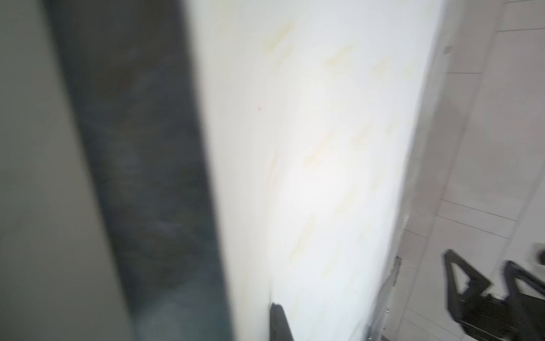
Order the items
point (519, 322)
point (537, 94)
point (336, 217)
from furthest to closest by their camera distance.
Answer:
point (537, 94) → point (519, 322) → point (336, 217)

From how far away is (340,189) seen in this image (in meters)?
0.12

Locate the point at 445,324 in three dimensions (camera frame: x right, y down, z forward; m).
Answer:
(0.423, 0.351, 0.579)

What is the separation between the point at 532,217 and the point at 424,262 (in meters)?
0.21

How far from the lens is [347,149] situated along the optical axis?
11.1cm

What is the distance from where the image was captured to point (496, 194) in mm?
470

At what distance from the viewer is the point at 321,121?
0.283ft

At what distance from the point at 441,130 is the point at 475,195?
13.9cm

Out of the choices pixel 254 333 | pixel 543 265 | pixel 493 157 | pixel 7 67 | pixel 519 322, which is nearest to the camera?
pixel 7 67

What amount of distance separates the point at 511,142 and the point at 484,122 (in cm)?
5.3

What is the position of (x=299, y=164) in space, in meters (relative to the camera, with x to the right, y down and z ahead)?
(0.009, -0.002, 0.085)

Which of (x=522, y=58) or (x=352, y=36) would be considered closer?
(x=352, y=36)

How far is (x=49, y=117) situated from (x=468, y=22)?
609 millimetres

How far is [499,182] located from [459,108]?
152mm

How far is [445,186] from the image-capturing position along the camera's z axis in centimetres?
51.8

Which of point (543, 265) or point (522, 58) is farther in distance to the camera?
point (522, 58)

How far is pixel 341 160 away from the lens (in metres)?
0.11

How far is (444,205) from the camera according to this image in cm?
52.8

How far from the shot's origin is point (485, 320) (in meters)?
0.29

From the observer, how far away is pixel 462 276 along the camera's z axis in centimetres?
35.4

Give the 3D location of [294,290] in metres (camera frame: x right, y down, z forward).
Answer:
(0.010, 0.052, 0.110)

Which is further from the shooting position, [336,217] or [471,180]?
[471,180]

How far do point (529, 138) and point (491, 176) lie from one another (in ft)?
0.26
